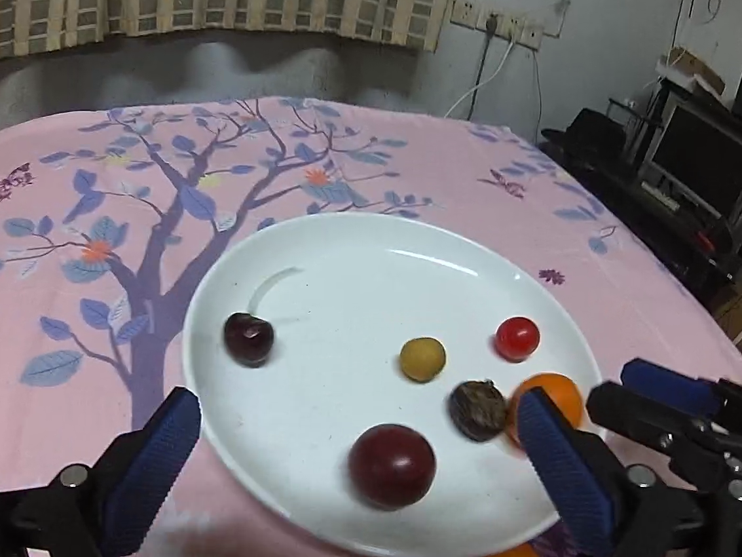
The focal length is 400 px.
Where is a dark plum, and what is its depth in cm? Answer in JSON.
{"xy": [393, 465], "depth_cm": 15.1}
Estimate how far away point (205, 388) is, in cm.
17.8
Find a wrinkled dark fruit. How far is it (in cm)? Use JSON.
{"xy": [477, 410], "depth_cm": 20.3}
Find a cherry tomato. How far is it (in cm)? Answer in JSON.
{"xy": [517, 337], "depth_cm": 25.1}
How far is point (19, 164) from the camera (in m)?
0.334
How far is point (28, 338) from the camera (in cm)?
19.6
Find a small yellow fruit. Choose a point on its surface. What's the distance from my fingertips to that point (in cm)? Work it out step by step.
Where the fingertips would meet: at (356, 387), depth ~ 13.1 cm
Small yellow fruit: at (421, 358), depth ~ 22.6 cm
Ahead = object depth - fingertip depth = 22.6 - 13.1 = 9.5 cm
Right of the fingertips ~ 3.7 cm
Down from the fingertips ~ 0.9 cm
Straight-line distance = sqrt(ahead**2 + right**2 + down**2) = sqrt(9.5**2 + 3.7**2 + 0.9**2) = 10.2 cm
